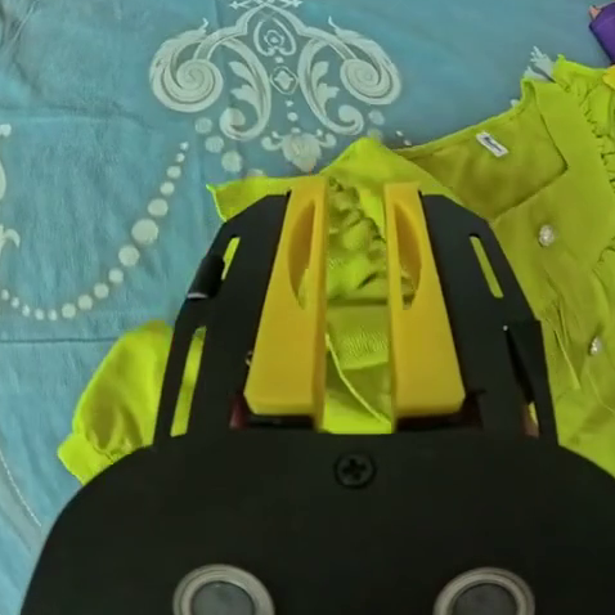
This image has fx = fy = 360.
Prompt: Measured from the camera, is pixel (52, 90) farther than pixel (559, 107)? (yes/no)
Response: no

Prompt: How far does pixel (488, 5) lie from the point of view of this shot?
Response: approx. 329 mm

Prompt: Which of the two, pixel (135, 277) or pixel (598, 300), is further from the camera?
Response: pixel (598, 300)

Prompt: the depth at pixel (264, 130)?
Response: approx. 263 mm

Prompt: Range to pixel (318, 100)?
Response: approx. 274 mm

Prompt: what is distance between pixel (52, 90) and pixel (488, 5)
Response: approx. 537 mm

Prompt: Could you work out the distance between pixel (598, 300) and pixel (318, 100)?
Response: approx. 331 mm

